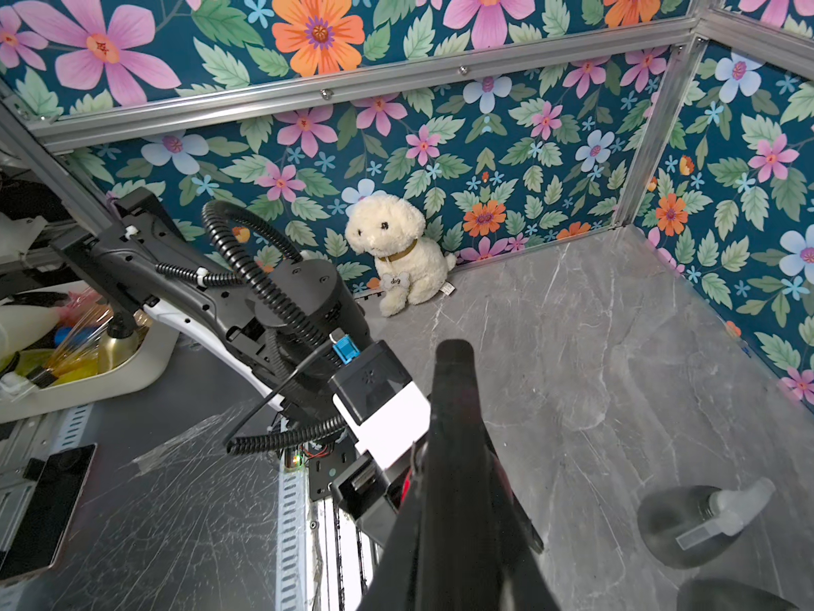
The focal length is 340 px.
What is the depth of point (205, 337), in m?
0.34
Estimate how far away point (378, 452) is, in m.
0.15
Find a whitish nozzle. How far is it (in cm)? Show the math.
Position in the image: (736, 505)
Endpoints: (693, 546), (762, 477)
Span in pixels = sqrt((762 - 693)^2 + (546 - 477)^2) = 98 px
Real span: about 9.3 cm
Distance = focal length * real span / span in pixels = 340 * 9.3 / 98 = 32.3 cm
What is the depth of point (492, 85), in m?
0.58
